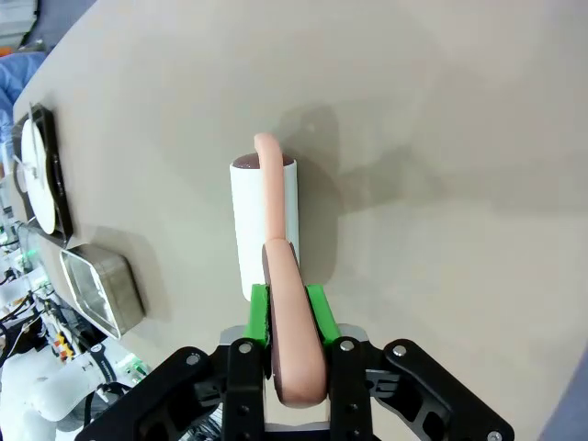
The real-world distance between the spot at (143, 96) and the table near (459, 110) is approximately 30 cm.
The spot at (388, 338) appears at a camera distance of 24 cm.
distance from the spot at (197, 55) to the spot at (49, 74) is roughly 44 cm
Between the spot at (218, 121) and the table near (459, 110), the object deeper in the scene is the spot at (218, 121).
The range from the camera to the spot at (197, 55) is 26 cm.
